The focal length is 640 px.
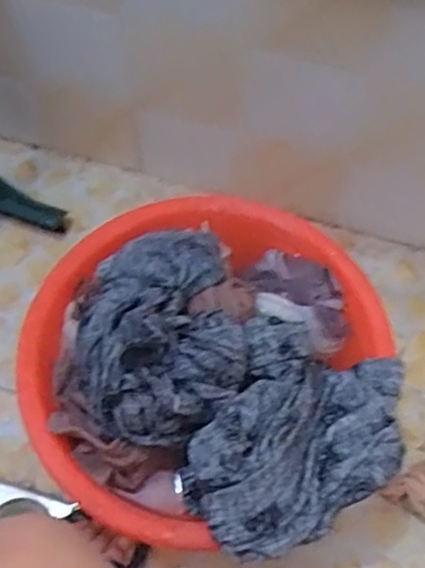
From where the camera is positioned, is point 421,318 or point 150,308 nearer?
point 150,308

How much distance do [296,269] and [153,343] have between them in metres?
0.226

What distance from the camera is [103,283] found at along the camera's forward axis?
0.706 m

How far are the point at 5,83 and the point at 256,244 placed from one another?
382mm

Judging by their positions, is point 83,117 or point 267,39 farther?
point 83,117

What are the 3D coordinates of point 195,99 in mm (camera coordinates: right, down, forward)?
(-22, -236, 818)

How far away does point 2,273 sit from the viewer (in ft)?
2.855

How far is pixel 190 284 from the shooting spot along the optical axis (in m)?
0.698

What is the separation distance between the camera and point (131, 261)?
2.280 ft

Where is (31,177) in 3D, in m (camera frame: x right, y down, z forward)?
(-0.264, -0.155, 0.943)

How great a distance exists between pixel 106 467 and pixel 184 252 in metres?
0.238

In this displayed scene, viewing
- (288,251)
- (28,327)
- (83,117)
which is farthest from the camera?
(83,117)

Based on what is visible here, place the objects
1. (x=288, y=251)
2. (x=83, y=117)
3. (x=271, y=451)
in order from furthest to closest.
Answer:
(x=83, y=117) > (x=288, y=251) > (x=271, y=451)

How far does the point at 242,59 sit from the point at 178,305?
0.995ft

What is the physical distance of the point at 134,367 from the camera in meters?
0.611

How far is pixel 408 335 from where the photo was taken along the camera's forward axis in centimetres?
83.2

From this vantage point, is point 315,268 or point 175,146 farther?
point 175,146

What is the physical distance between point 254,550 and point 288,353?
0.200 metres

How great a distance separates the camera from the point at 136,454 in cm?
62.5

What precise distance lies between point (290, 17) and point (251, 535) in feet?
1.660

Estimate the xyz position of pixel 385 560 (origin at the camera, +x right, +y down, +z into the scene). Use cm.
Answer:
(19.2, 30.6, 71.1)

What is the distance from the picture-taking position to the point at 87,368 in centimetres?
62.5

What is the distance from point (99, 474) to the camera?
642 millimetres
